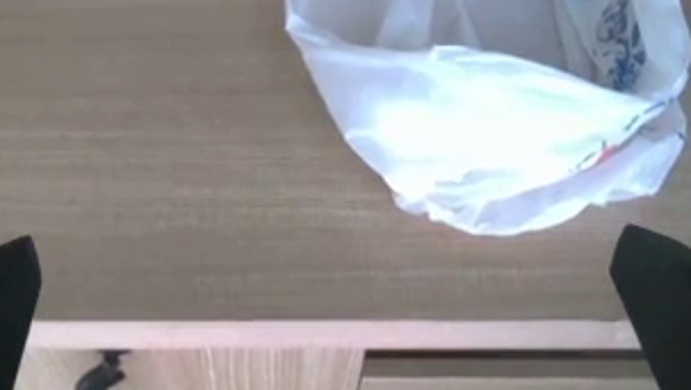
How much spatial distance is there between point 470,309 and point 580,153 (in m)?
0.092

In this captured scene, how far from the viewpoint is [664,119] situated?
1.425 ft

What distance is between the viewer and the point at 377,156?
39.8 centimetres

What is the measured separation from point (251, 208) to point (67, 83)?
153 mm

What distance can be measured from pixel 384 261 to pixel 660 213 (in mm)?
158

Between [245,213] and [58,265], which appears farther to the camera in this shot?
[245,213]

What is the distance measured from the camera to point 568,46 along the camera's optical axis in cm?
50.5

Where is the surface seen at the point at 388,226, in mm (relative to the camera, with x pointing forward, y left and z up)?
(415, -23, -18)

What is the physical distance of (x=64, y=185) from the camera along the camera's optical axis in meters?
0.412

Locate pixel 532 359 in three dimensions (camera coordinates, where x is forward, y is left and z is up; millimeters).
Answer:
(479, -116, -103)

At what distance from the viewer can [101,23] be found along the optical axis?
1.650 ft

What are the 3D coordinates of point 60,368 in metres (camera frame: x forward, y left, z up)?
(0.418, 0.165, -0.101)

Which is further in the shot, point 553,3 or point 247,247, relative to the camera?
point 553,3

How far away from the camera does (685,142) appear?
0.479 metres

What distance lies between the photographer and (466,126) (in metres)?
0.381

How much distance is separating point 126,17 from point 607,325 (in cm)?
35.3

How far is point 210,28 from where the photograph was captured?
1.673 ft

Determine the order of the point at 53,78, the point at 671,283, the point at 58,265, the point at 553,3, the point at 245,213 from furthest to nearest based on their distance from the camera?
the point at 553,3 → the point at 53,78 → the point at 245,213 → the point at 58,265 → the point at 671,283

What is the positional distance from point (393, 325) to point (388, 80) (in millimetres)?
120

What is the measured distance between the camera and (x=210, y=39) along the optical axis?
50.2 cm

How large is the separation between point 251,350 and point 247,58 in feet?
0.622

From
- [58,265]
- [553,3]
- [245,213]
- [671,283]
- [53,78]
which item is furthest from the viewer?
[553,3]

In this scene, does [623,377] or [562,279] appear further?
[623,377]
